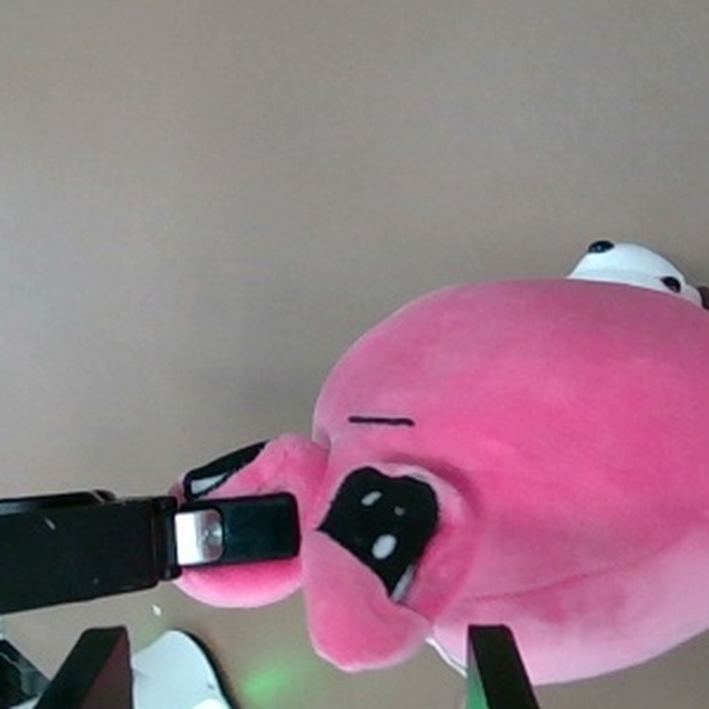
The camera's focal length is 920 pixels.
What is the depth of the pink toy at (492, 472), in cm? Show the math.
Real size ~ 12.5 cm
Opposite edges: (438, 294), (556, 681)
Apparent size = sqrt((556 - 438)**2 + (681 - 294)**2) = 405 px
Depth = focal length * real size / apparent size = 920 * 12.5 / 405 = 28.4 cm
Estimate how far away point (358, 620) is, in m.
0.228
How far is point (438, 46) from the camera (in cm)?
74.1
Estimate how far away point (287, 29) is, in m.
0.872
